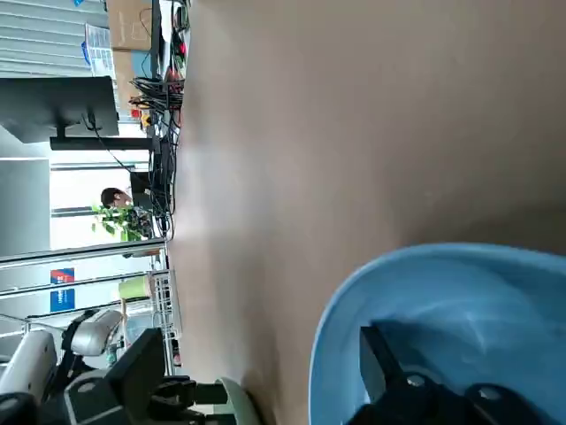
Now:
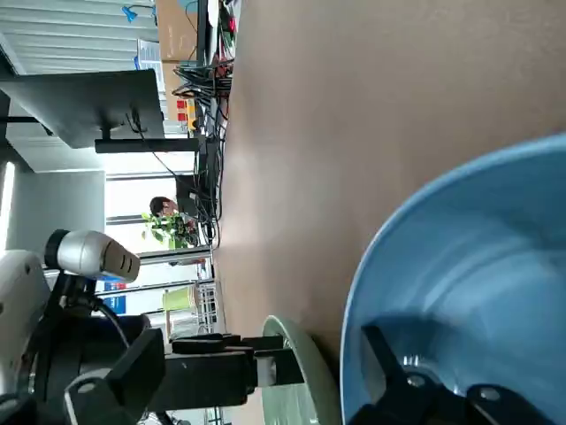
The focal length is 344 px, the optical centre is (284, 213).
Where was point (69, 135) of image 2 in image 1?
[21, 131]
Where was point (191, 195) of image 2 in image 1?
[146, 190]
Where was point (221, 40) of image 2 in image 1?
[173, 60]
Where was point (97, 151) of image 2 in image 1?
[53, 149]
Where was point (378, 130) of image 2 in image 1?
[263, 172]
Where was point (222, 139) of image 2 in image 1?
[175, 143]
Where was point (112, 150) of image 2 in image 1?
[68, 148]
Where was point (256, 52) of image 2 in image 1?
[201, 87]
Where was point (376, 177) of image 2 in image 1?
[263, 198]
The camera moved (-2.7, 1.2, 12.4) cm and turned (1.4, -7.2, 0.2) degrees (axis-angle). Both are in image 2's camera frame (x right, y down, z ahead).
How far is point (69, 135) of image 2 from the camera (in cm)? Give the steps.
Same point in image 1: (21, 131)
Lens distortion: small
Corrected for the turn = (21, 131) rotated by (-1.4, 7.2, -0.2) degrees = (85, 147)
Disparity in x = 85 − 69 = 16 px
Pixels from centre = 85 − 284 = -199 px
Depth = (focal length × move right − pixels from centre × move ahead) ÷ disparity = (344 × (-2.7) − (-199) × 12.4) ÷ 16 = (-928.8 − (-2467.6)) ÷ 16 = 1538.8 ÷ 16 = 96.2 cm
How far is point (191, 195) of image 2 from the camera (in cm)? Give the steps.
Same point in image 1: (146, 190)
Lens distortion: small
Corrected for the turn = (146, 190) rotated by (-1.4, 7.2, -0.2) degrees = (194, 200)
Disparity in y = 200 − 195 = 5 px, too small to triangulate
Depth ≈ 107.0 cm
